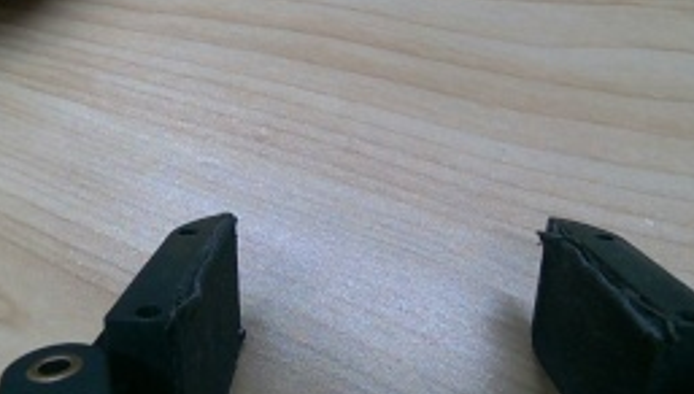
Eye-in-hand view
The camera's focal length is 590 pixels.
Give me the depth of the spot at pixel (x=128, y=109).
Estimated at 13.4 cm.

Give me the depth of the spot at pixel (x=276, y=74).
Estimated at 14.1 cm.

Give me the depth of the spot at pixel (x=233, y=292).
Estimated at 8.9 cm.

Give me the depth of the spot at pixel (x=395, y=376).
Estimated at 10.1 cm.

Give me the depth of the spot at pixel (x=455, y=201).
Estimated at 12.2 cm.

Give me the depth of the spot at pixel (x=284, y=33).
Estimated at 14.9 cm.

